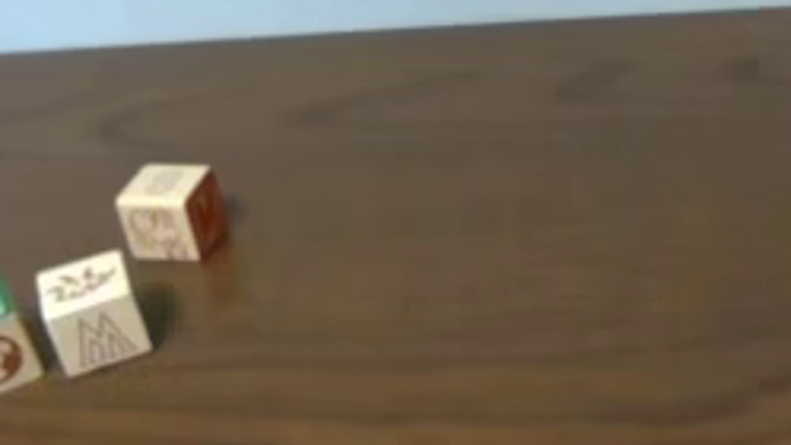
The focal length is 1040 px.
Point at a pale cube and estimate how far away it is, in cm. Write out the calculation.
Location: (96, 309)
Edge pixels: (76, 263), (107, 363)
Size in the image = sqrt((107 - 76)**2 + (363 - 263)**2) = 105 px
Actual size ~ 3.8 cm
Depth = focal length * actual size / size in the image = 1040 * 3.8 / 105 = 37.6 cm
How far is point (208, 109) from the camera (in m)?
0.535
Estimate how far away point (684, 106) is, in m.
0.502
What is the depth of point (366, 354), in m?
0.369
